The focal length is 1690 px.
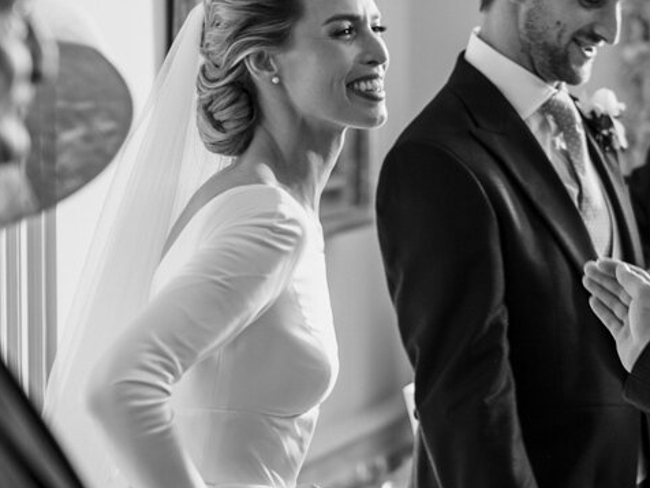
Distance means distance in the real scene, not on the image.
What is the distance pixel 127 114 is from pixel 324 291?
798 millimetres

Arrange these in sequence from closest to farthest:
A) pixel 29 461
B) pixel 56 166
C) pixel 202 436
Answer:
pixel 29 461, pixel 56 166, pixel 202 436

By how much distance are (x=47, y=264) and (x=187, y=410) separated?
4.36 feet

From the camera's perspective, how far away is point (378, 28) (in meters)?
2.65

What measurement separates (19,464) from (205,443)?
3.53ft

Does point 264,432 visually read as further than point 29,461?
Yes

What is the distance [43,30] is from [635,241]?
6.32 feet

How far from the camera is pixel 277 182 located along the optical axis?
2.47m

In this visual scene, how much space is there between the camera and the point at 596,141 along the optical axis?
310cm

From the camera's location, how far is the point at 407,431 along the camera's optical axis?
7.34 m

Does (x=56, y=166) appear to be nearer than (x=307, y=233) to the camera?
Yes

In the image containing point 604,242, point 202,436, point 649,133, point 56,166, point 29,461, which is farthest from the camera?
point 649,133

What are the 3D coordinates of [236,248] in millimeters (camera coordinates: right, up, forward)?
(-114, -5, 2210)

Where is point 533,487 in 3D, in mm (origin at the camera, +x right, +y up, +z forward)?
(321, -374, 2603)

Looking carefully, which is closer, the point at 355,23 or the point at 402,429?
the point at 355,23

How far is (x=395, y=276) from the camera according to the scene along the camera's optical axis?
2.70 metres

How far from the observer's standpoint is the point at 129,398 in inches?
80.7

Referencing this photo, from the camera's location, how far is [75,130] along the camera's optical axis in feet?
5.39

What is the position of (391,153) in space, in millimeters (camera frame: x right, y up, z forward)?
(108, 147, 2756)

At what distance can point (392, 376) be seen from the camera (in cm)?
745

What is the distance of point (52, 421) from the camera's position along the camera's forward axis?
2600mm

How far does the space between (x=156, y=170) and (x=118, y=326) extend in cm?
26

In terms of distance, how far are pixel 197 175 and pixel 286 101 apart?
0.22 meters
